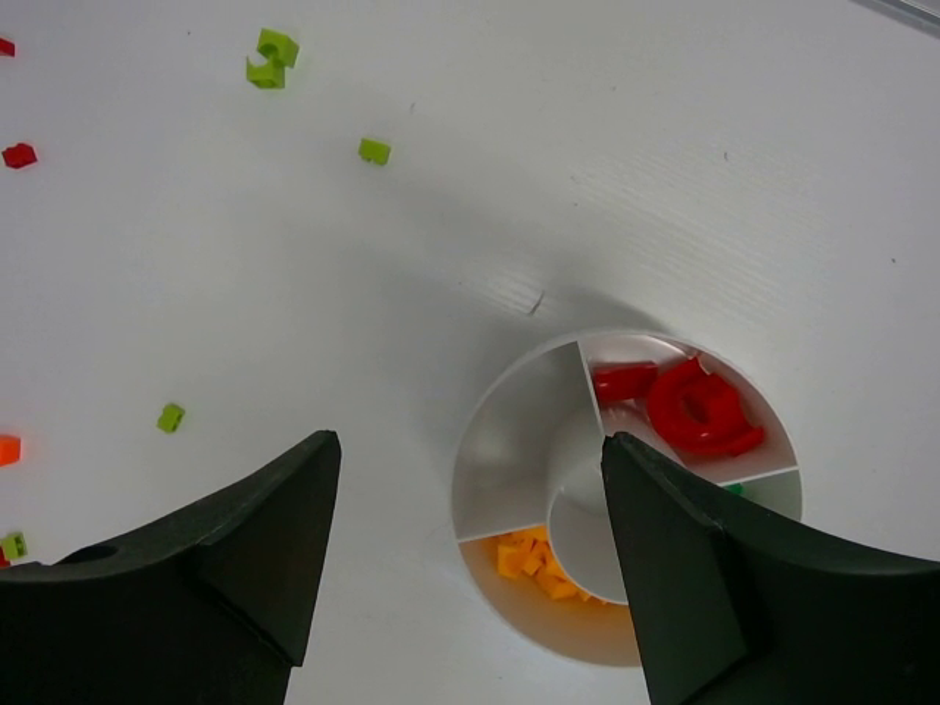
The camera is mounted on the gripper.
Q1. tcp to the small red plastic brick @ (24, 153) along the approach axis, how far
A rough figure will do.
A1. Close to 255 mm.

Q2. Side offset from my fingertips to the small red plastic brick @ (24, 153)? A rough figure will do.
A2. My estimate is 282 mm to the left.

